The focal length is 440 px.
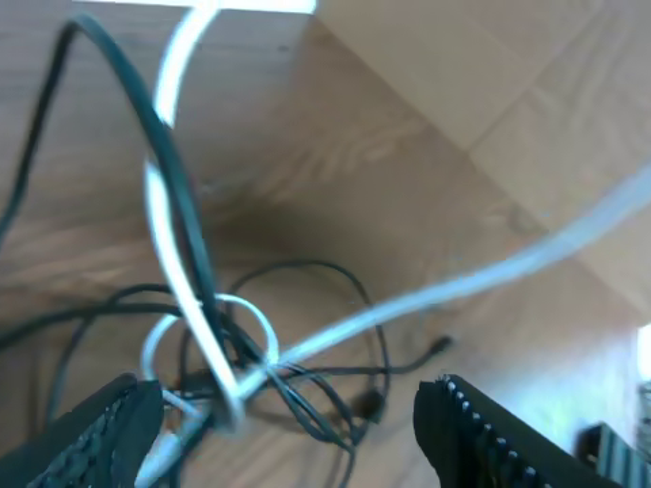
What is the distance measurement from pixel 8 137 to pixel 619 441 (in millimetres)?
636

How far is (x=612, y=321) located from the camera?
0.69 meters

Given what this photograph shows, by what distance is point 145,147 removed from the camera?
1.329 ft

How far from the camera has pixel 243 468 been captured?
10.78 inches

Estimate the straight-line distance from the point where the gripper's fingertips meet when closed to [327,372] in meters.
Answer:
0.27

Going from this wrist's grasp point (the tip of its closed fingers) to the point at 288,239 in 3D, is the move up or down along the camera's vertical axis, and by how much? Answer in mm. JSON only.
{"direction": "up", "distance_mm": 38}

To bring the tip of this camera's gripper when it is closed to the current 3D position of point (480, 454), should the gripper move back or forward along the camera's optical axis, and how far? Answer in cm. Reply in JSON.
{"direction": "back", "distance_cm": 2.4}

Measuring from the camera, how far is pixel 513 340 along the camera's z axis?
0.52m

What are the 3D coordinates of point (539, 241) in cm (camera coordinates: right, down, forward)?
(34.2, -0.3, 73.4)

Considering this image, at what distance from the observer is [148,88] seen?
462mm

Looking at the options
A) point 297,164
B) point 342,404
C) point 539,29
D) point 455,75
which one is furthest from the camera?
point 455,75

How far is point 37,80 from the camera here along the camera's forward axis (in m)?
0.39

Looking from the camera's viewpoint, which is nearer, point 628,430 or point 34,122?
point 34,122

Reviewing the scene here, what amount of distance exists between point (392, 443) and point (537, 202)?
0.57 metres

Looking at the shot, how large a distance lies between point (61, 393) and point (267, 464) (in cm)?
13.5

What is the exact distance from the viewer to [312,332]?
1.220 feet

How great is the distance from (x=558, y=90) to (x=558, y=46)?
62mm

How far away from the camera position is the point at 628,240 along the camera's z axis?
0.72 meters

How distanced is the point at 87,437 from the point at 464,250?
1.883 ft

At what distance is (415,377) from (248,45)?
1.718 ft

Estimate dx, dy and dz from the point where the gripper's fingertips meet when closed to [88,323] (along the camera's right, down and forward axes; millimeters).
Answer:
(-147, 18, 183)

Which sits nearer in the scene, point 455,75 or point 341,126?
point 341,126

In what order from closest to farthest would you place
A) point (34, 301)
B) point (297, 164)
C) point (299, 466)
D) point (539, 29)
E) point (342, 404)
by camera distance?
point (34, 301) < point (299, 466) < point (342, 404) < point (297, 164) < point (539, 29)

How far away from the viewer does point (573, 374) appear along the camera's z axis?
21.31 inches

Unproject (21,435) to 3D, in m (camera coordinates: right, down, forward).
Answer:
(-0.163, 0.103, 0.222)

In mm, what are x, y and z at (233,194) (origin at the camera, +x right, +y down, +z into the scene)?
(-91, -49, 428)
